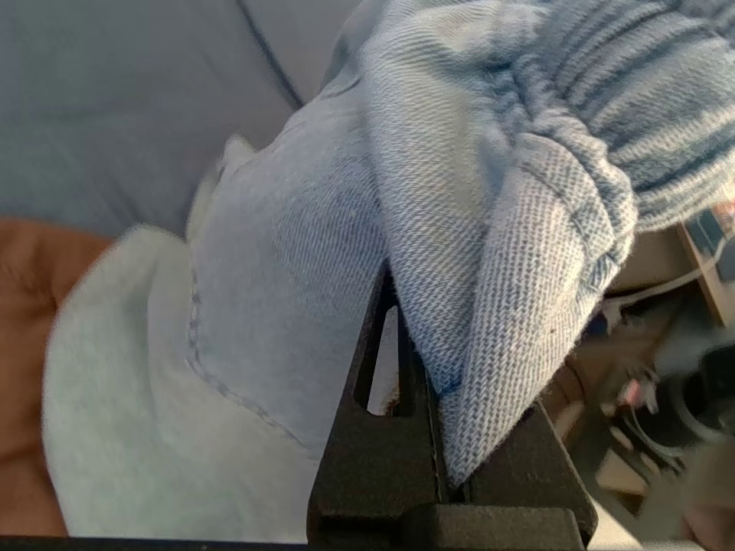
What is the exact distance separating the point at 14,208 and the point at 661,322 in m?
1.651

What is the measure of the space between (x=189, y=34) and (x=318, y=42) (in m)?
0.149

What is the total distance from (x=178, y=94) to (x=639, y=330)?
1559 millimetres

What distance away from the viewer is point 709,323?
139.0 centimetres

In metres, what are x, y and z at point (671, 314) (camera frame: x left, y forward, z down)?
(-0.934, 1.500, 0.121)

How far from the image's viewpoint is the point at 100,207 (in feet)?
1.337

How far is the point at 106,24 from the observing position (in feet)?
1.474

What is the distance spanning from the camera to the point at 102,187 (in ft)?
1.348

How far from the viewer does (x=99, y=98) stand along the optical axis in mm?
426

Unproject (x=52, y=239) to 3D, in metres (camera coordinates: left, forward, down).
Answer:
(0.239, 0.388, -0.027)

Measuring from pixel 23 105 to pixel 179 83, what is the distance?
13.0cm

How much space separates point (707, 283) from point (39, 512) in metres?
1.489

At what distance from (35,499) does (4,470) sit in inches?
1.17

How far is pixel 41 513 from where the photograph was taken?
0.336m

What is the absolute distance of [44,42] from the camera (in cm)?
41.7

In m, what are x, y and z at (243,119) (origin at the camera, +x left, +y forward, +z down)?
(0.122, 0.501, -0.154)

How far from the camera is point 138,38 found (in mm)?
463

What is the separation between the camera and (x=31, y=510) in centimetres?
33.4
